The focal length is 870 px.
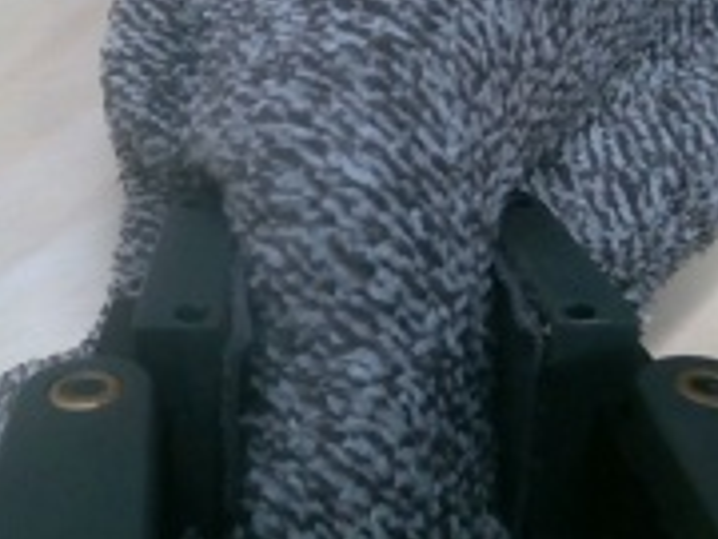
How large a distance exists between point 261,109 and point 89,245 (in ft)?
0.23

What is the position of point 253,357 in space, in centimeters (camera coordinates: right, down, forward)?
(-0.9, 0.7, 7.2)

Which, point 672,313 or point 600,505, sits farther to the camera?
point 672,313

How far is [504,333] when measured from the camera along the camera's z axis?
73 mm

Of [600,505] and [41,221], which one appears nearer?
[600,505]

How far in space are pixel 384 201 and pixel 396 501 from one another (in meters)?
0.02

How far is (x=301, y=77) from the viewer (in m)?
0.08

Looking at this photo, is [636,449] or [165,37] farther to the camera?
[165,37]

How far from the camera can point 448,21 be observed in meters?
0.08

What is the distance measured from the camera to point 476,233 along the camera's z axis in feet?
0.25

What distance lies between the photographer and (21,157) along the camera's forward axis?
5.48 inches

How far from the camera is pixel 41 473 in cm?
5.6

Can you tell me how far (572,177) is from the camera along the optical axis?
3.68 inches

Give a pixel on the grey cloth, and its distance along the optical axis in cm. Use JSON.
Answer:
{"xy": [456, 117], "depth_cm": 7.7}

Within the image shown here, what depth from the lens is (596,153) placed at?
0.310ft

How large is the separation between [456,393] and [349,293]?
12mm

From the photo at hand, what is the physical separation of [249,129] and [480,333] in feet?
0.09

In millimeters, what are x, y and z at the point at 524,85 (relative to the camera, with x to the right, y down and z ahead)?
(16, -18, 84)
